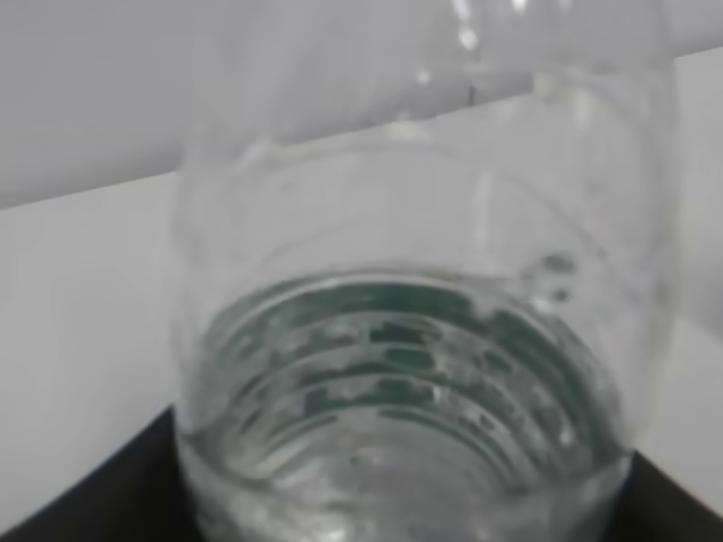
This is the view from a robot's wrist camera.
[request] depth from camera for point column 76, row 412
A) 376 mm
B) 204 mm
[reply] B
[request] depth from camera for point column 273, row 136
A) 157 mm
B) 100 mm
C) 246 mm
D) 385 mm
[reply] D
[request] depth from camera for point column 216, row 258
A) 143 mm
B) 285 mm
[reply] B
